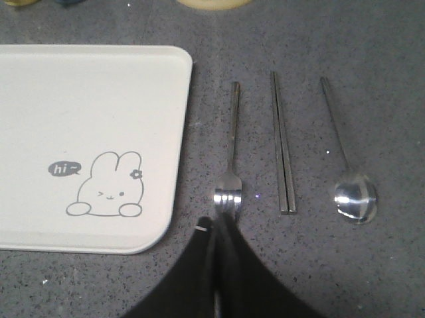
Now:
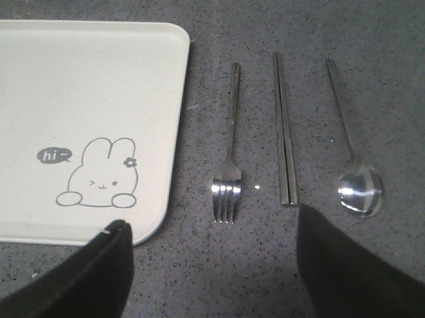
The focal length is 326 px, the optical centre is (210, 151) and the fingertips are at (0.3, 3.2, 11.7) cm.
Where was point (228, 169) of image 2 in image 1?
[230, 179]
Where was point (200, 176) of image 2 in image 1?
[202, 186]
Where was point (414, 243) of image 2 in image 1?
[408, 247]
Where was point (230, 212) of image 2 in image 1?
[231, 220]
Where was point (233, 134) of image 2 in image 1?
[234, 147]
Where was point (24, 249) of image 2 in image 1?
[36, 257]
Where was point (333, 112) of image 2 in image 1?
[328, 125]
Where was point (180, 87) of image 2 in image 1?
[183, 104]
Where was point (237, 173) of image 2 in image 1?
[238, 184]
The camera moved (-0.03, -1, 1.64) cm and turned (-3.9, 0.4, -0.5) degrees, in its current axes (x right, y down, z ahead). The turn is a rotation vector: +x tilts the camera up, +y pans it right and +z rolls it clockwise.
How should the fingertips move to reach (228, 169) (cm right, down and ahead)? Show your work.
Match in image 1: (230, 179)
Lens distortion: small
Corrected for the turn = (230, 179) rotated by (3.9, -0.4, 0.5) degrees = (228, 157)
Shift in y = 157 - 169 = -12 px
Pixels from centre = 157 - 151 = 6 px
Depth = (focal length * move down - pixels from centre * move ahead) / shift = (326 * (-1) - 6 * 1.64) / (-12) = (-326 - 9.84) / (-12) = -335.84 / (-12) = 28.0 cm
Right of the camera = (x - centre x) * depth / focal length = (228 - 210) * 28.0 / 326 = 1.5 cm
Down from the camera = (y - centre y) * depth / focal length = (169 - 151) * 28.0 / 326 = 1.5 cm
From the fingertips = (right, down, depth) - fingertips = (1.5, 1.5, 28.0) - (0.3, 3.2, 11.7) = (1.2, -1.7, 16.3) cm
Between the fingers? no
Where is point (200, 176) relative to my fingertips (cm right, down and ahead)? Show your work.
Match in image 1: (202, 186)
Lens distortion: small
Corrected for the turn = (202, 186) rotated by (3.9, -0.4, 0.5) degrees = (200, 164)
Shift in y = 164 - 176 = -12 px
Pixels from centre = 164 - 151 = 13 px
Depth = (focal length * move down - pixels from centre * move ahead) / shift = (326 * (-1) - 13 * 1.64) / (-12) = (-326 - 21.32) / (-12) = -347.32 / (-12) = 28.9 cm
Right of the camera = (x - centre x) * depth / focal length = (200 - 210) * 28.9 / 326 = -0.9 cm
Down from the camera = (y - centre y) * depth / focal length = (176 - 151) * 28.9 / 326 = 2.2 cm
From the fingertips = (right, down, depth) - fingertips = (-0.9, 2.2, 28.9) - (0.3, 3.2, 11.7) = (-1.2, -1.0, 17.2) cm
Between the fingers? no
